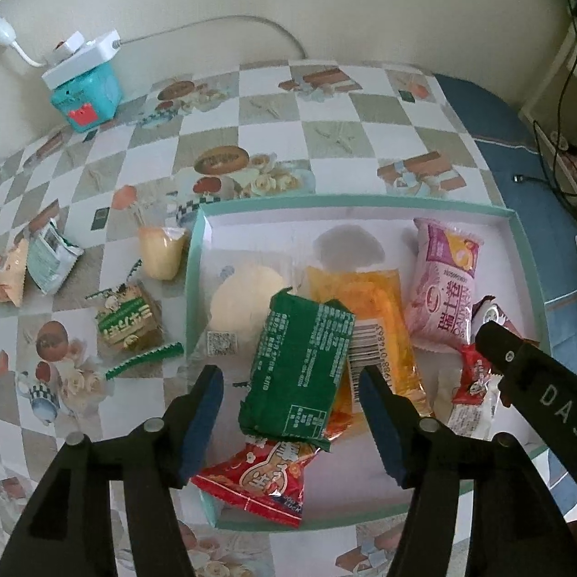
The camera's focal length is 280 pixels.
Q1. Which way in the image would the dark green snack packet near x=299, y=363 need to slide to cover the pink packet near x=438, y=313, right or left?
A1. right

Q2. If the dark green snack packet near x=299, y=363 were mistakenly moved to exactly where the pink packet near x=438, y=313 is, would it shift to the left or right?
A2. right

